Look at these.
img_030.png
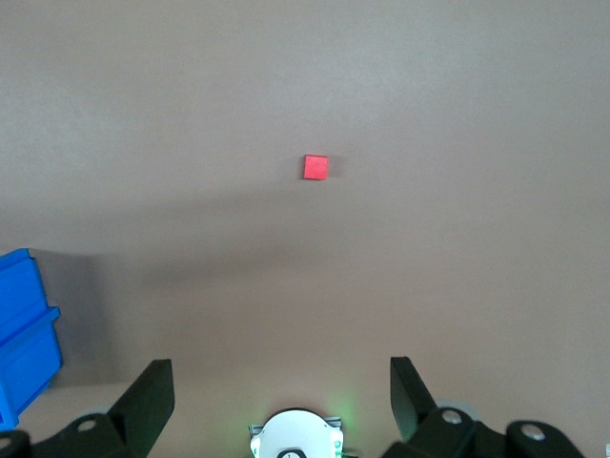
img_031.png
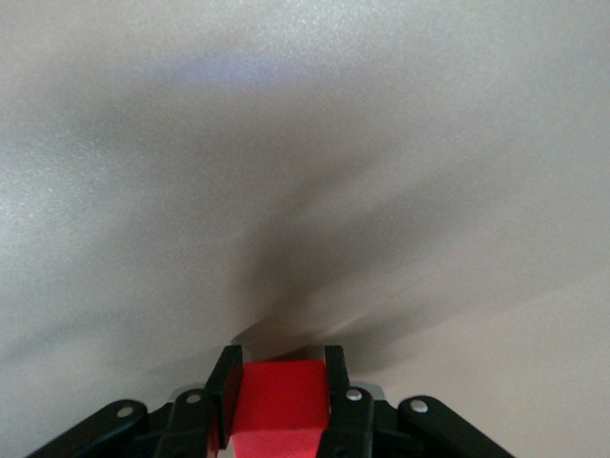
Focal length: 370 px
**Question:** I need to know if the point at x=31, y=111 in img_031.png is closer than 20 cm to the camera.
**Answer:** Yes

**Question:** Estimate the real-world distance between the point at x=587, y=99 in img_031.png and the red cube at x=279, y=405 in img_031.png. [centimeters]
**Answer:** Around 15.1 cm, point to point.

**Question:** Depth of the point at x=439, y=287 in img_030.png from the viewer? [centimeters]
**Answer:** Maybe 66.5 cm.

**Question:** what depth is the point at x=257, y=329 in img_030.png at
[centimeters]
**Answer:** Its depth is about 68.6 cm.

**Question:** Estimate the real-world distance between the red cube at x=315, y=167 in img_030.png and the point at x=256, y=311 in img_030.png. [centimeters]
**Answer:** It's about 28.6 cm.

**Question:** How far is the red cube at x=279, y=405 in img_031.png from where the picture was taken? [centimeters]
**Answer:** That's 13.3 cm.

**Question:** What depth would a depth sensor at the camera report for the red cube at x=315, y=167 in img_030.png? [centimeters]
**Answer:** 57.6 cm, roughly.

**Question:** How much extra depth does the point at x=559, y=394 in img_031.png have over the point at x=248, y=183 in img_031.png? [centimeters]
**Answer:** The point at x=559, y=394 in img_031.png is 5.2 cm farther back.

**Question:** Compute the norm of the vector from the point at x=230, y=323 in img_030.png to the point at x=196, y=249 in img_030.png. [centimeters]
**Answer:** The distance is about 15.3 cm.

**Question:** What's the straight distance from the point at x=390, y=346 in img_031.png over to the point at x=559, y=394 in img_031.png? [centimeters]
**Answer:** Best guess: 9.6 cm.

